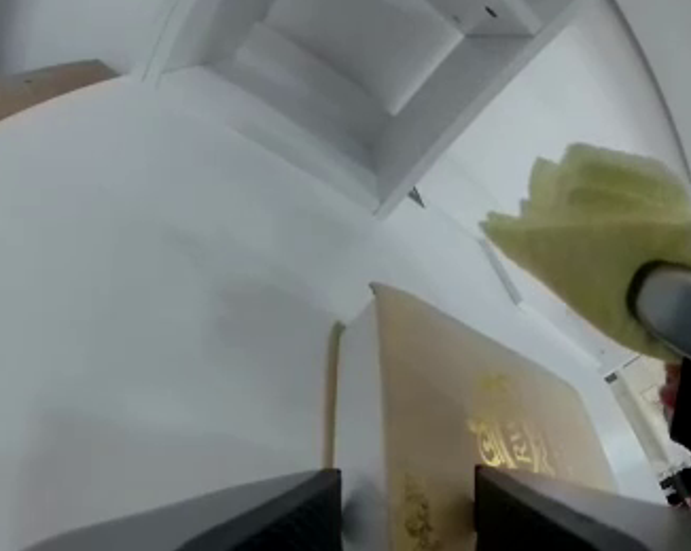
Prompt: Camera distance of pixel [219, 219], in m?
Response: 0.204 metres

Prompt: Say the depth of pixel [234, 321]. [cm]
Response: 15.7 centimetres

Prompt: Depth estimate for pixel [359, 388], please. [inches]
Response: 5.1 inches

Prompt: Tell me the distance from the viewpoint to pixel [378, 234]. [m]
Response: 0.333 metres

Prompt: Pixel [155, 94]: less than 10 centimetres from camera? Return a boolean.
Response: false

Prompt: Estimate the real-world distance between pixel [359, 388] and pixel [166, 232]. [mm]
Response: 133 millimetres

